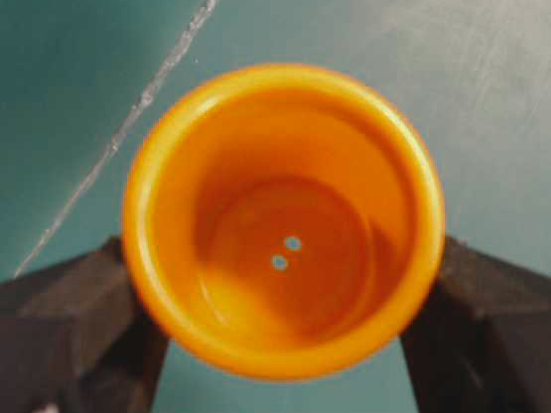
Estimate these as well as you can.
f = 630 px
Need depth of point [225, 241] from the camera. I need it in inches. The depth is 6.1 inches.
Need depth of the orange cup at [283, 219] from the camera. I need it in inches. The depth is 6.2 inches.
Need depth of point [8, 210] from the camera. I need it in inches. The depth is 10.9 inches.
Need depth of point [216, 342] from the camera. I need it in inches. The depth is 4.1 inches.
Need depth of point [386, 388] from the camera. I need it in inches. The depth is 10.8 inches.
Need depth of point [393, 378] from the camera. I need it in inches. The depth is 10.8 inches.
